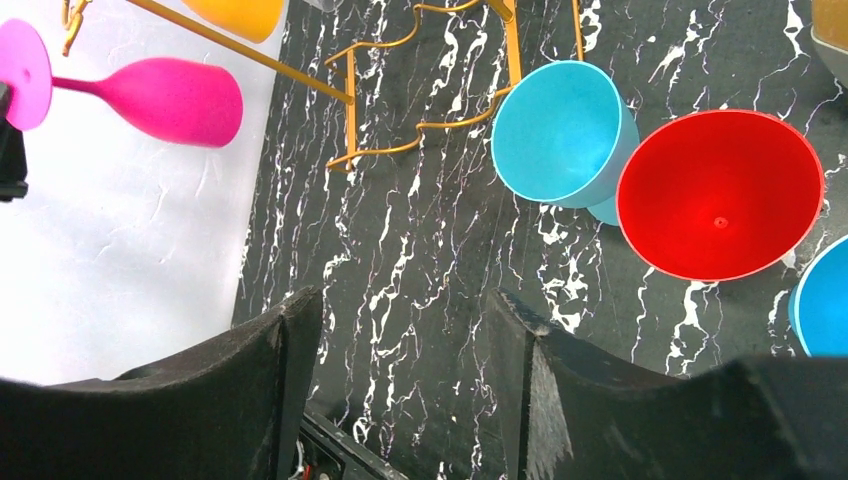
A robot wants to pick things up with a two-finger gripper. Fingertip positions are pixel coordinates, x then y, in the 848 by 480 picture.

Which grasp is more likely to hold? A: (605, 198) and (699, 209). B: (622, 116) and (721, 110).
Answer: A

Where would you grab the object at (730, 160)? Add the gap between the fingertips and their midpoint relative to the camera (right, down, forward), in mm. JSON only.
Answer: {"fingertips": [[743, 297], [788, 119]], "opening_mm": 90, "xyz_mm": [170, -17, 213]}

